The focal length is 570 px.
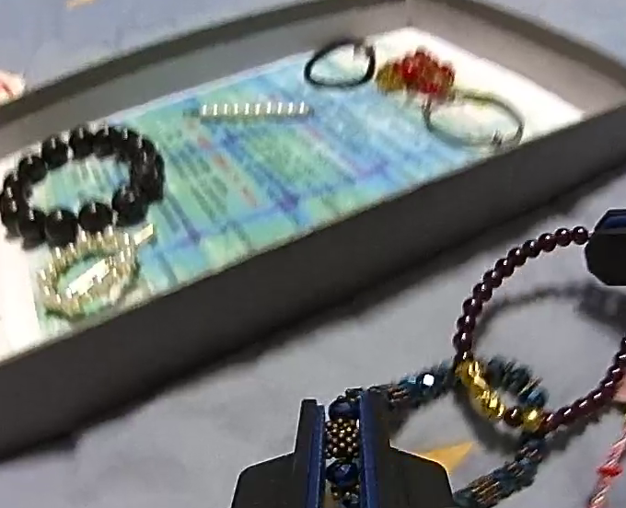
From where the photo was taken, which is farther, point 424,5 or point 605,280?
point 424,5

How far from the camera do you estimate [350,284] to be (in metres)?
0.17

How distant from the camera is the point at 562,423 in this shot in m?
0.14

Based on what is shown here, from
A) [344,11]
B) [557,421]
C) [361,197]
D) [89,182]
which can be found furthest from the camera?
[344,11]

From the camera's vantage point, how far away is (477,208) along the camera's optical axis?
18.3 cm

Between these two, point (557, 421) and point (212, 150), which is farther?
point (212, 150)

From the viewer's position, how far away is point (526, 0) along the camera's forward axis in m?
0.42

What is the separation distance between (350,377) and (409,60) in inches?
7.92

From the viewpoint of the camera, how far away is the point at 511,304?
17.0 centimetres

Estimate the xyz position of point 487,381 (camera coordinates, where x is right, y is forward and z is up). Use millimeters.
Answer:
(48, 148, -35)

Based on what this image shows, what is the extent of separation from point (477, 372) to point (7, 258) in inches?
7.19

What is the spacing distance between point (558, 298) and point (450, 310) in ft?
0.12

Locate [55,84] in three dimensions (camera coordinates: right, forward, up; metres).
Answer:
(-0.136, 0.268, 0.090)

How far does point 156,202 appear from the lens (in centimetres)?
22.7

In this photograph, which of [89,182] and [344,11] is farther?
[344,11]

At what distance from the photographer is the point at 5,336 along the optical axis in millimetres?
175

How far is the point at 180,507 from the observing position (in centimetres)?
12.7

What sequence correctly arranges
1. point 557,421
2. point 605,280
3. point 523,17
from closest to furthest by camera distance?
point 557,421, point 605,280, point 523,17

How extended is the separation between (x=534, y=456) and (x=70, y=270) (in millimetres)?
169

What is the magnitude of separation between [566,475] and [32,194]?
0.809ft

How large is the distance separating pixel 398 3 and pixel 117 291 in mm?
261

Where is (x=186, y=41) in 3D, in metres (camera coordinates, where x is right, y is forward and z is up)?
(-0.070, 0.292, 0.117)

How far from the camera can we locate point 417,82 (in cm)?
28.4
